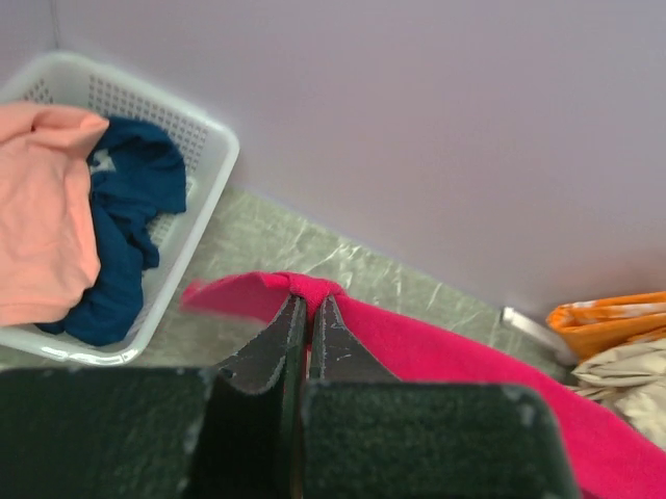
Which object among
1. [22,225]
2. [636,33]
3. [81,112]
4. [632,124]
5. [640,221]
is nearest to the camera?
[636,33]

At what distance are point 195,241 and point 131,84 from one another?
0.24 metres

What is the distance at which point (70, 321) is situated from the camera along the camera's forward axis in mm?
428

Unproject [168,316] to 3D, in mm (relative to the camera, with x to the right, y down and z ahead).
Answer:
(-217, 86, 539)

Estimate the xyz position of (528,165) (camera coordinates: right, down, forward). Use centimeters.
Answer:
(24.5, -10.8, 50.5)

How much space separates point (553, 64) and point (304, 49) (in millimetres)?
256

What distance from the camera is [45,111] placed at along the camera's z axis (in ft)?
1.54

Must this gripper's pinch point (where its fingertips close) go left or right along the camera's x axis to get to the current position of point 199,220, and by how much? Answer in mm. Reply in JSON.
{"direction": "left", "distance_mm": 156}

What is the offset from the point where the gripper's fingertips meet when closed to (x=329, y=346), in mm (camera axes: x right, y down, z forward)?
(5, 4, -57)

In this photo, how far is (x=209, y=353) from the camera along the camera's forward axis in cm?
54.3

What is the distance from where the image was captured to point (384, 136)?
522mm

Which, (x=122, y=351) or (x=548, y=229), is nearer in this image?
(x=122, y=351)

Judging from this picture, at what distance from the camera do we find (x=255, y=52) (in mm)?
464

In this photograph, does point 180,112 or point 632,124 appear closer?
point 632,124

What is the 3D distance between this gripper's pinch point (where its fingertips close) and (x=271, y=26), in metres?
0.39

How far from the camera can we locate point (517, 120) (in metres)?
0.46

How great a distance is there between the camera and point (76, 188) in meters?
0.47

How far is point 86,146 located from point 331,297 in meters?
0.51

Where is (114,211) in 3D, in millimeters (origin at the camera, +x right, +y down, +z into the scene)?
(-263, -49, 491)

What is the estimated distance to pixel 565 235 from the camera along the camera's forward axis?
0.59 meters

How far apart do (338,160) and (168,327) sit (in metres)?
0.32

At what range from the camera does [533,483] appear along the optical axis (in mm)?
29

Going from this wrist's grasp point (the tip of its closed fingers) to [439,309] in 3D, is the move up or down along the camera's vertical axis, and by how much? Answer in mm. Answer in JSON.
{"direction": "down", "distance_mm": 87}

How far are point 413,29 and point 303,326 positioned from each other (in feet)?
1.27

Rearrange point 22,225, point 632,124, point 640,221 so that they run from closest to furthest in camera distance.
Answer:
point 22,225 < point 632,124 < point 640,221

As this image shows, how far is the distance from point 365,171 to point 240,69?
21.0 centimetres
